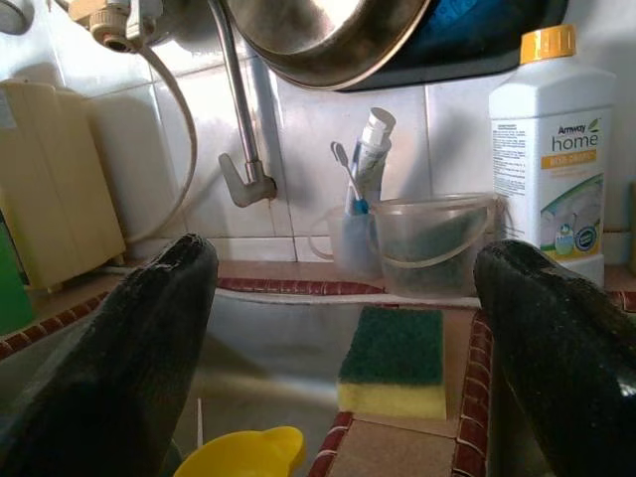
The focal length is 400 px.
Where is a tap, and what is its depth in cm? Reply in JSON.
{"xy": [259, 188], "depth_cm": 50.5}
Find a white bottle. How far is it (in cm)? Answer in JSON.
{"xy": [551, 111], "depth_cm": 30.3}
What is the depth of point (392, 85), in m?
0.433
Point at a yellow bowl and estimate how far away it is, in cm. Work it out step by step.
Position in the image: (270, 452)
Edges: (195, 451), (304, 451)
Span in the image = 304 - 195 = 109 px
True span ≈ 10.4 cm
Depth = focal length × true span / span in the image = 400 × 10.4 / 109 = 38.2 cm
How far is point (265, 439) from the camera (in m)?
0.382
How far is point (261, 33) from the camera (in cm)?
41.6
